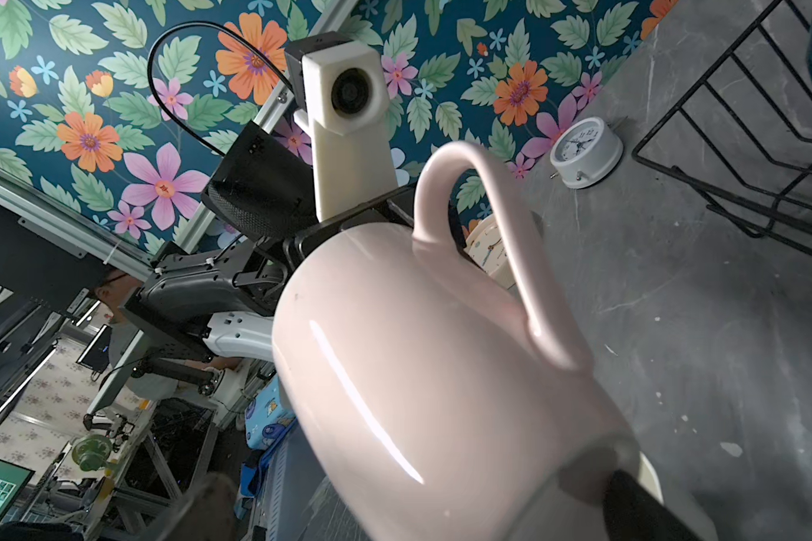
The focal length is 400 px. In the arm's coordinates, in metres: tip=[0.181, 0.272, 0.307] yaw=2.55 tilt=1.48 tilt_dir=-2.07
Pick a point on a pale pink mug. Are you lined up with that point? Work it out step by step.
Pale pink mug: pixel (450, 401)
Going straight down, the gripper lands at: (406, 490)
Offset right in the picture ~ 0.022 m
Offset up in the picture ~ 0.009 m
Picture right, in the arm's axes = (cos(yaw), sin(yaw)) = (cos(2.55), sin(2.55)) = (-0.830, 0.558)
Picture up, in the arm's axes = (-sin(yaw), cos(yaw)) = (-0.558, -0.830)
Move = offset right * picture right + offset up * picture up = 0.022 * (-0.830, 0.558) + 0.009 * (-0.558, -0.830) = (-0.023, 0.005) m
Goal = tip + move = (0.181, 0.272) + (-0.023, 0.005) = (0.158, 0.277) m
Length of the move = sqrt((-0.023)**2 + 0.005**2) = 0.024 m
Lined up (within 0.02 m)? 0.024 >= 0.02, so no
